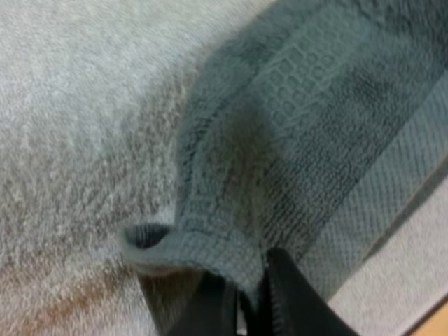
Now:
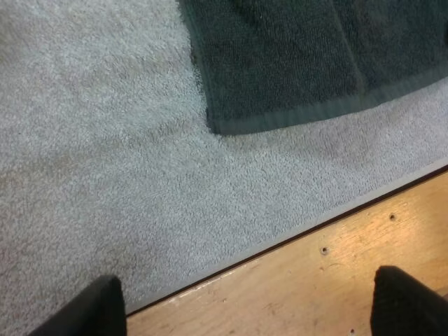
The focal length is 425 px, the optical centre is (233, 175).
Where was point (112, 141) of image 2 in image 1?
out of view
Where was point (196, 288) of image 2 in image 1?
out of view
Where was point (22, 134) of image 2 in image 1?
out of view
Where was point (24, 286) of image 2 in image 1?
out of view
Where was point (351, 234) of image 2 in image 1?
out of view
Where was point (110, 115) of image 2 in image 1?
out of view
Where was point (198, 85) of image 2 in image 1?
[139, 304]
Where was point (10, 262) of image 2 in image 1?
out of view
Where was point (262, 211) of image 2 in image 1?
out of view
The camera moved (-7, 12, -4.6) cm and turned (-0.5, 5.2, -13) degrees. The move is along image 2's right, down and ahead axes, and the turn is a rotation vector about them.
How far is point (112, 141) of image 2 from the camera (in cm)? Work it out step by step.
Same point in image 1: out of view, so can't triangulate
Estimated depth: about 27.6 cm
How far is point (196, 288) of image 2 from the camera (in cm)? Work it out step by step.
Same point in image 1: out of view, so can't triangulate
Estimated depth: about 29.1 cm
